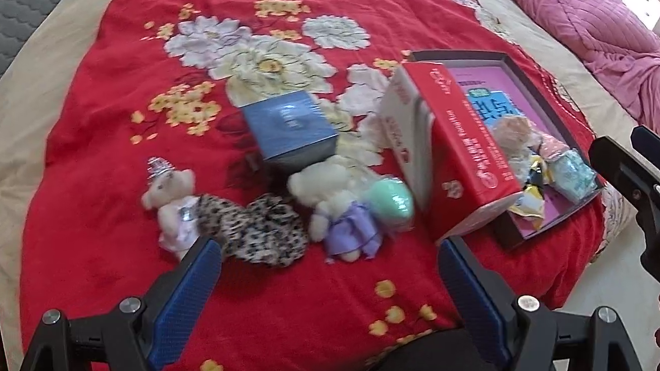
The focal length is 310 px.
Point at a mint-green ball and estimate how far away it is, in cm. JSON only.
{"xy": [391, 204], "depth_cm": 27.2}
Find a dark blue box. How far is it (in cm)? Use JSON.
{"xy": [289, 130], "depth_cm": 28.5}
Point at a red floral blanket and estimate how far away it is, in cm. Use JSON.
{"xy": [254, 14], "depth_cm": 49.8}
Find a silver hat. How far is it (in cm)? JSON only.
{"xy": [157, 167], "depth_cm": 27.1}
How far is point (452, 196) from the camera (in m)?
0.262
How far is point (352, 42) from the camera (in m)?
0.479
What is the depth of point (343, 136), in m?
0.363
